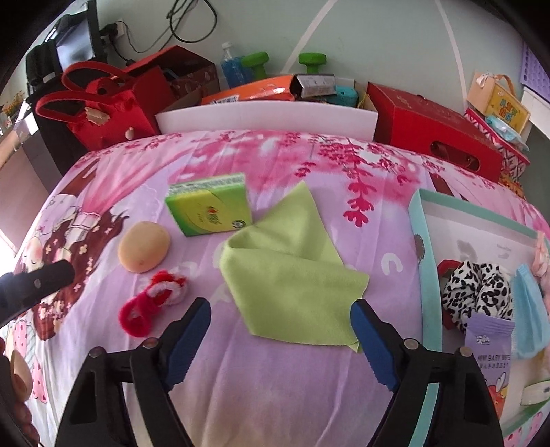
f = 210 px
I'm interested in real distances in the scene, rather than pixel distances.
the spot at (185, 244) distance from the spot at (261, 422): 14.9 cm
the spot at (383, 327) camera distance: 7.9 cm
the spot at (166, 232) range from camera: 16.7 cm
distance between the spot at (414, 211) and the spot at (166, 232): 22.7 cm
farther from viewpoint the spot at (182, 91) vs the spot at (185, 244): The spot at (182, 91)
